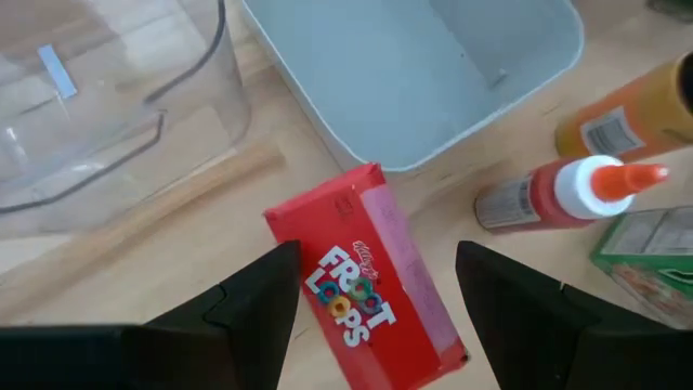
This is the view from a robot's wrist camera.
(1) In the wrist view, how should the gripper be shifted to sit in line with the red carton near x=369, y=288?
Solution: 0.004 metres to the left and 0.006 metres down.
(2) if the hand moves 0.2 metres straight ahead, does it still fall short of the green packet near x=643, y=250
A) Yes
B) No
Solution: B
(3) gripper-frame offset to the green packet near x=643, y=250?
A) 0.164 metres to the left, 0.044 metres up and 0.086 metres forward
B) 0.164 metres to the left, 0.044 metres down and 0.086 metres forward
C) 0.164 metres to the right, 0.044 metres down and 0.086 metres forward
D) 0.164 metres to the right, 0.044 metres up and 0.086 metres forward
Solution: C
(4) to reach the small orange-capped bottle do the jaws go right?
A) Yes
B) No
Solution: A
